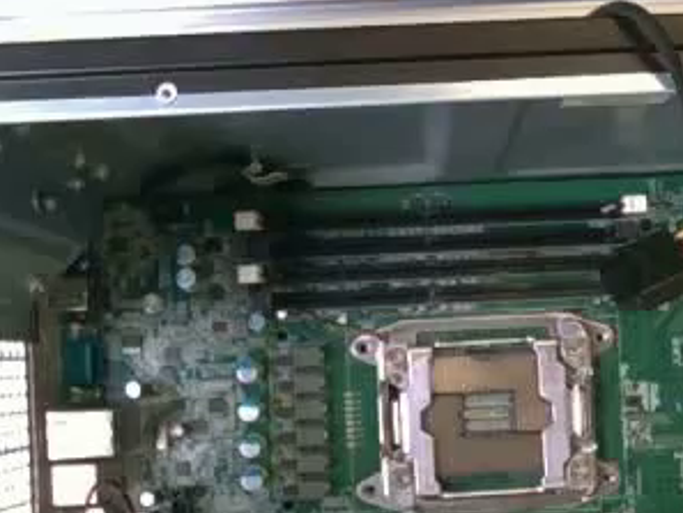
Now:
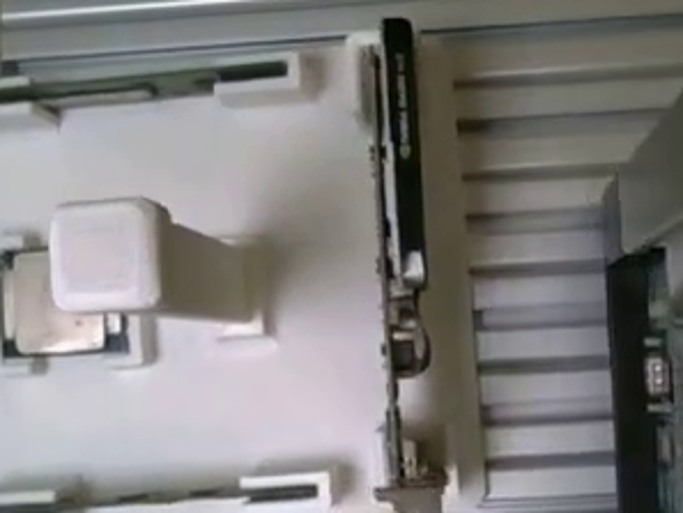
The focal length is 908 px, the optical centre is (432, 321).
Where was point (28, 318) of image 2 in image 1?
out of view
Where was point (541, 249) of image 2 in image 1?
out of view
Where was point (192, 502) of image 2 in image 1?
out of view
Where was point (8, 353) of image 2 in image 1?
out of view
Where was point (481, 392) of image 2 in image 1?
out of view
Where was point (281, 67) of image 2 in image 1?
out of view
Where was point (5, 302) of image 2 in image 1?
out of view
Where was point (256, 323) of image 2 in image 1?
out of view
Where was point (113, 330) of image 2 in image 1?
out of view
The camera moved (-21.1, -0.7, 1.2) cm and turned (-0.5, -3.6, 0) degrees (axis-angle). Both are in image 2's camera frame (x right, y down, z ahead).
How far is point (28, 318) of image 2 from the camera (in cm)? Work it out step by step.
Match in image 1: out of view, so can't triangulate
Estimated depth ≈ 36.4 cm
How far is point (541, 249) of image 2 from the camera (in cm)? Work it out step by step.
Match in image 1: out of view, so can't triangulate
Estimated depth ≈ 37.6 cm
